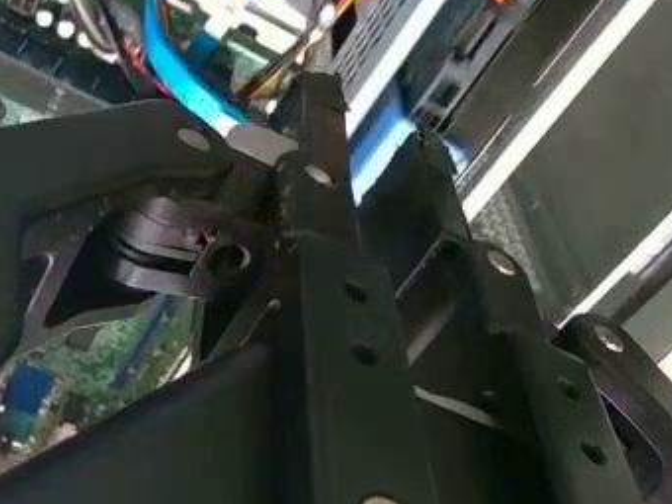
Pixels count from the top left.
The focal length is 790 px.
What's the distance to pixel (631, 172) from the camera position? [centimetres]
25.2
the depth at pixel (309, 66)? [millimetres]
268
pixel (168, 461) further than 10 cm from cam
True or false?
False.
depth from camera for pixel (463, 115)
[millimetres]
194
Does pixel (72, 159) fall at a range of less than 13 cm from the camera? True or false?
True.
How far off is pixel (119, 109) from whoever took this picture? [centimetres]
10.6
